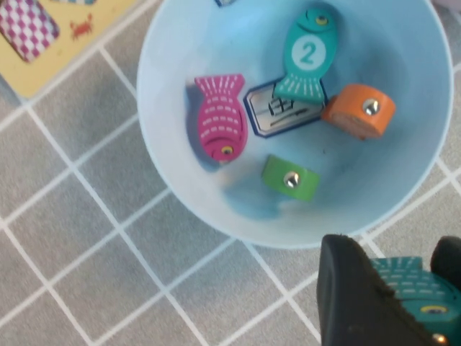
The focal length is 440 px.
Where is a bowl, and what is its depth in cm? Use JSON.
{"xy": [392, 50], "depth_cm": 18.9}
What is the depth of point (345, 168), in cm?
20.9
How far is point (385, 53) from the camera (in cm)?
19.3
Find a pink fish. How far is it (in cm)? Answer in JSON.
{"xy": [223, 127], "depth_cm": 20.3}
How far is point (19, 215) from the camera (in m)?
0.23
